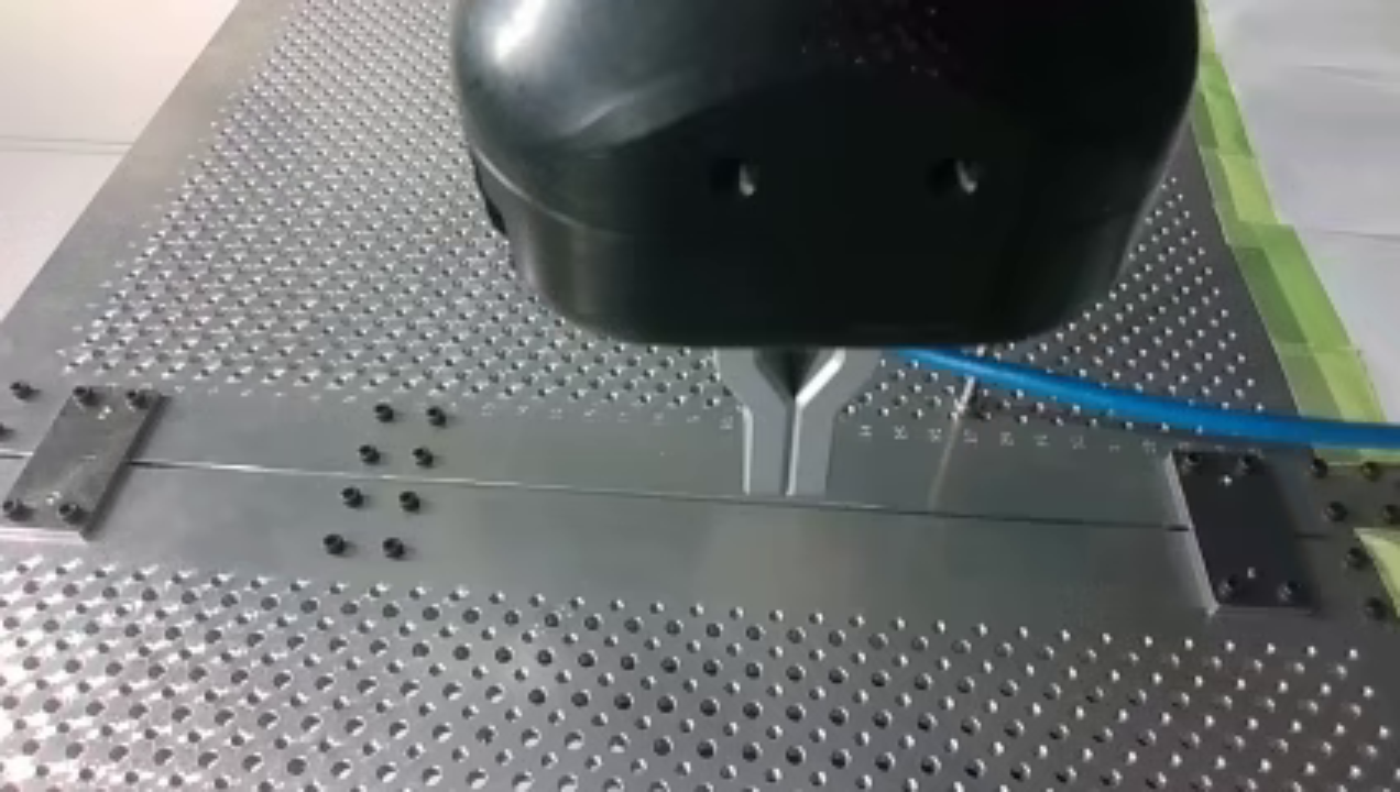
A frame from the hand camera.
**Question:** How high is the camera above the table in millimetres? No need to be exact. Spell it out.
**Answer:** Four hundred forty millimetres.

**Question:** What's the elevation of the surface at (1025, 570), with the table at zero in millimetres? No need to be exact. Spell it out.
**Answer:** Zero millimetres.

